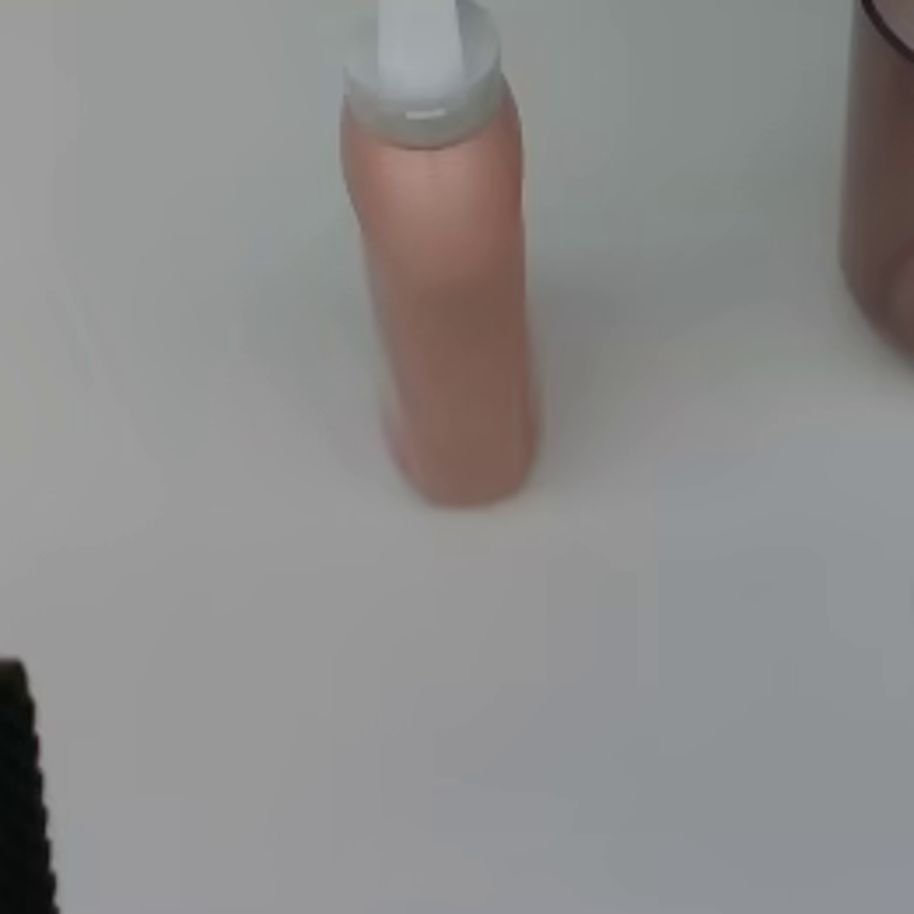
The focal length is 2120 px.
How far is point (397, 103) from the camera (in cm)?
37.0
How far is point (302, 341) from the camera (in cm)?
46.9
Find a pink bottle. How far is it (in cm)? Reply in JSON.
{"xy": [428, 127], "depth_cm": 37.2}
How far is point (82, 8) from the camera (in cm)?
53.7
